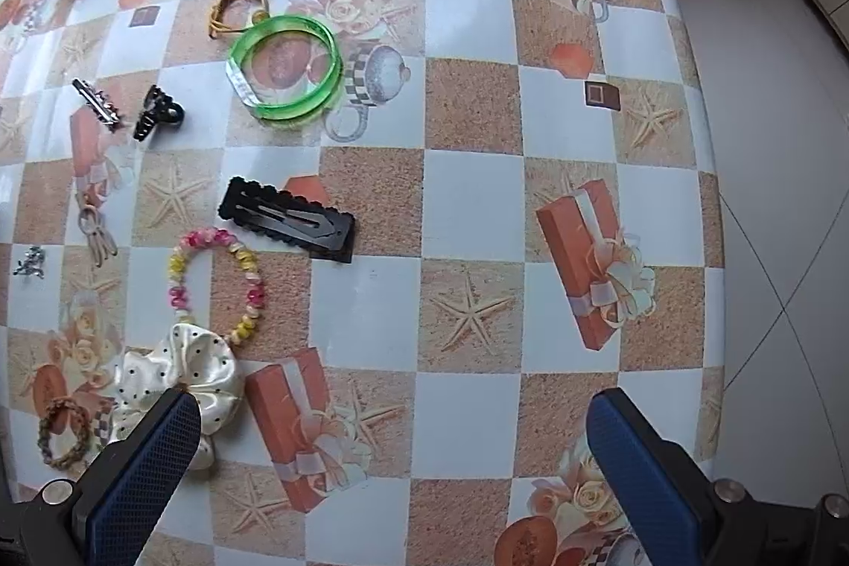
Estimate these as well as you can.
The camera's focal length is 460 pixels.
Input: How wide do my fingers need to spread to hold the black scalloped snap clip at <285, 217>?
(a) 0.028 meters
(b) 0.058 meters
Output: (a)
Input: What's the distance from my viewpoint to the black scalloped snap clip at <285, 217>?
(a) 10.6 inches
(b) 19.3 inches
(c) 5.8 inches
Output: (a)
